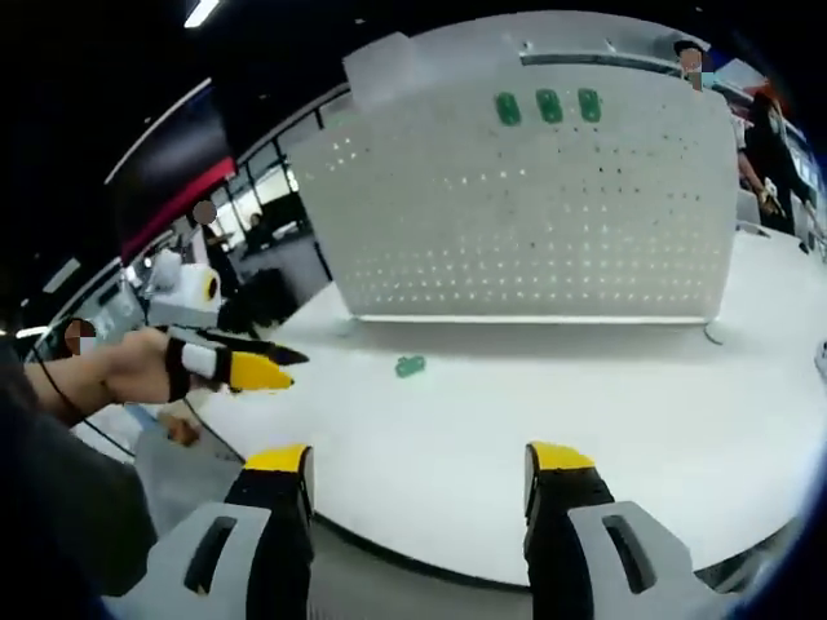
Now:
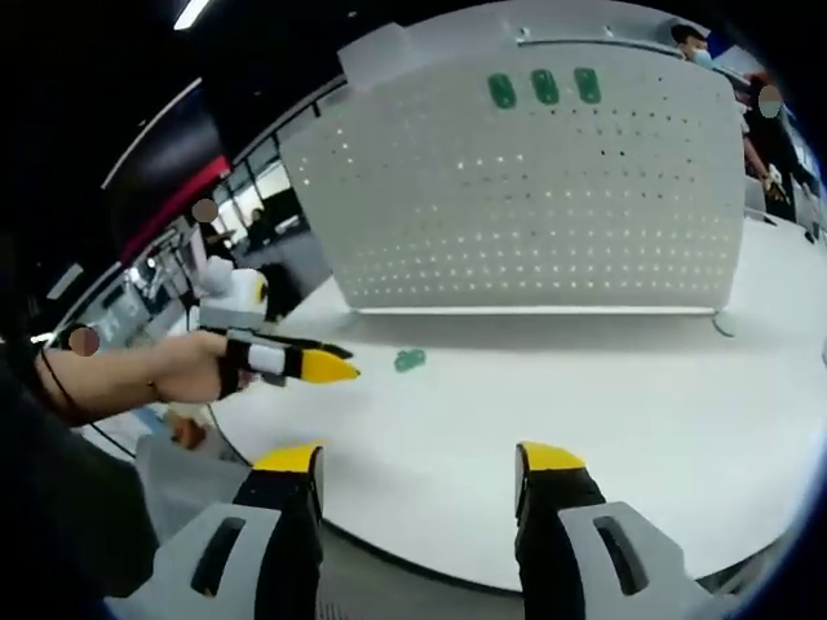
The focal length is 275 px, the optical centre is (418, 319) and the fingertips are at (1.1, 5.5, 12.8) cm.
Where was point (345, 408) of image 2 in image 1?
[346, 412]
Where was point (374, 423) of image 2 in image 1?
[375, 426]
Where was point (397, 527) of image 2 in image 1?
[400, 526]
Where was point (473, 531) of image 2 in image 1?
[477, 530]
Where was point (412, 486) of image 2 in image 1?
[415, 486]
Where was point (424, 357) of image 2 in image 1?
[424, 363]
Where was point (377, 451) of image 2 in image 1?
[380, 453]
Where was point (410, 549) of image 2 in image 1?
[414, 548]
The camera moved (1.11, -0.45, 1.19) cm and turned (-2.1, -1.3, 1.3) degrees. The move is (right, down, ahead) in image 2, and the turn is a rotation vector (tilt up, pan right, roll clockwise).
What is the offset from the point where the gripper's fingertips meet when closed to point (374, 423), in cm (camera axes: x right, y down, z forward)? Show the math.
In image 1: (375, 426)
Lens distortion: too large to triangulate
Estimated depth ≈ 31.9 cm
Right of the camera ≈ -5.5 cm
Down from the camera ≈ 12.8 cm
Offset = (right, down, depth) - fingertips = (-5.5, 12.8, 31.9) - (1.1, 5.5, 12.8) = (-6.6, 7.3, 19.1) cm
Between the fingers? no
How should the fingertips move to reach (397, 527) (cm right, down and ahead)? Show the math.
In image 1: (400, 526)
Lens distortion: too large to triangulate
Estimated depth ≈ 20.3 cm
Right of the camera ≈ -2.0 cm
Down from the camera ≈ 19.6 cm
Offset = (right, down, depth) - fingertips = (-2.0, 19.6, 20.3) - (1.1, 5.5, 12.8) = (-3.1, 14.1, 7.5) cm
Between the fingers? no
